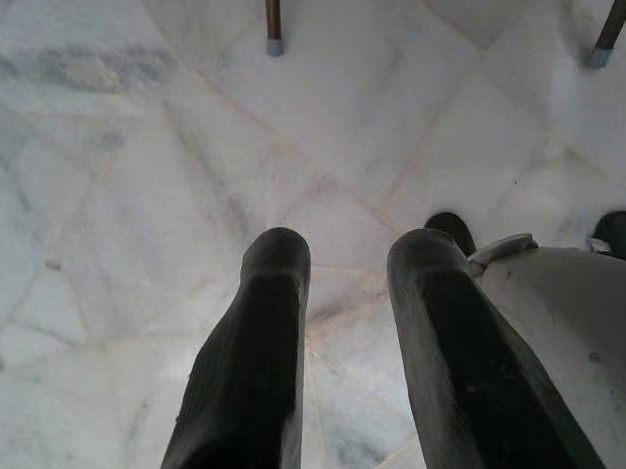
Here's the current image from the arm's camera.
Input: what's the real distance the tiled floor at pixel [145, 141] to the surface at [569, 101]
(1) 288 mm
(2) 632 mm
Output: (2)
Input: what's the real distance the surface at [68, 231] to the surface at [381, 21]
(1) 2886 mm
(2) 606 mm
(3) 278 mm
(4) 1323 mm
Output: (2)
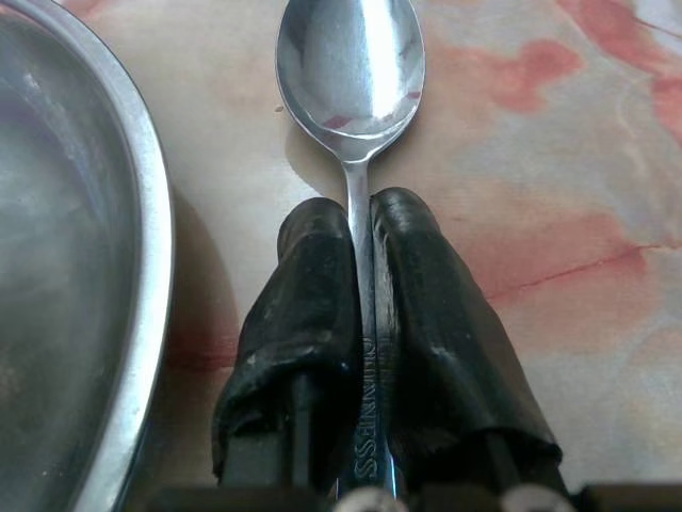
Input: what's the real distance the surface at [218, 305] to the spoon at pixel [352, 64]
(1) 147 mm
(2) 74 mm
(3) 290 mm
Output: (2)
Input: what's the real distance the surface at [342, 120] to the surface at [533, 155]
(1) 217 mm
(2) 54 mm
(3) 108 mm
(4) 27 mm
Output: (2)
